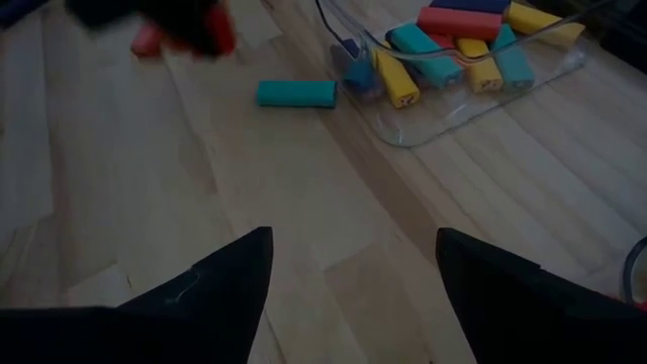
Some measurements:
Which horizontal direction in the frame leads the long yellow-green plastic brick located at 402,91 to the green block located at 290,94?
Options: right | left
left
Is the red chunky block located at 459,23 within reach for the gripper fingertips if they can only go 70 cm in a straight line?
Options: No | Yes
Yes
in the photo, does the long yellow-green plastic brick located at 402,91 have to go down or up to get to the red chunky block located at 459,23?
Options: down | up
up
gripper needs to close in on the green block located at 290,94 — up or down in the frame?
Options: down | up
up
